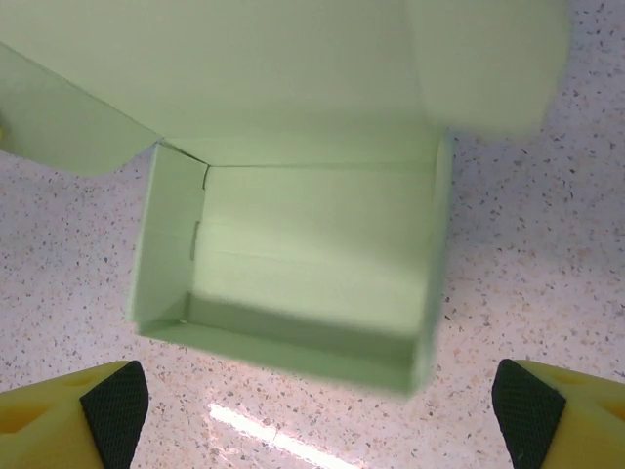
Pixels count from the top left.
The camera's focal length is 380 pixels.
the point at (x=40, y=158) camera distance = 0.17 m
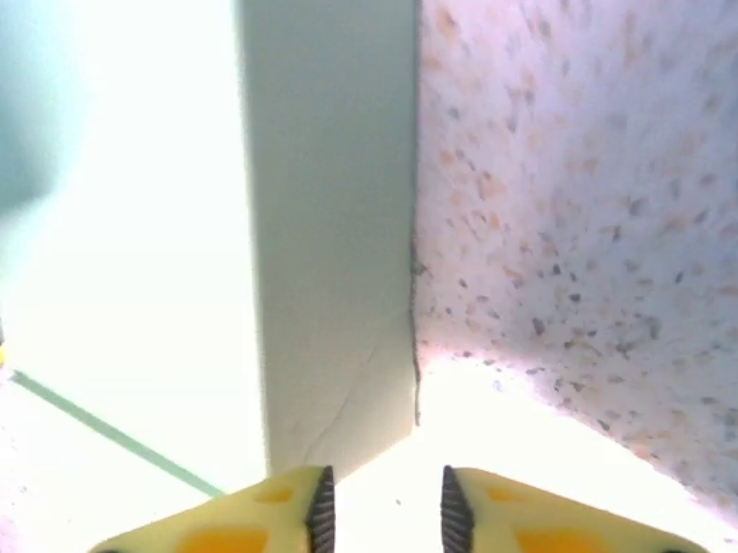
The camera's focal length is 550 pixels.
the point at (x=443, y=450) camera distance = 0.12 m
